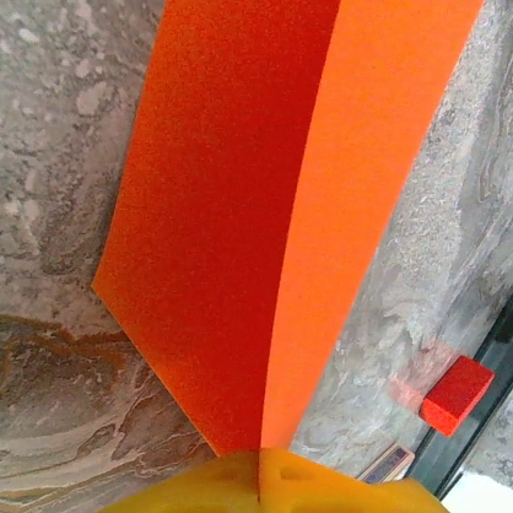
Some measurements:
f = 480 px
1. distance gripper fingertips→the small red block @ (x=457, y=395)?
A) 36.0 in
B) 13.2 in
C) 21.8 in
B
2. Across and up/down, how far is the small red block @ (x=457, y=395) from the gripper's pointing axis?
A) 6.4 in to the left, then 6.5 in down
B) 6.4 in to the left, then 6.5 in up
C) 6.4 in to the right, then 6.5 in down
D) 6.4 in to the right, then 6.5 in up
C
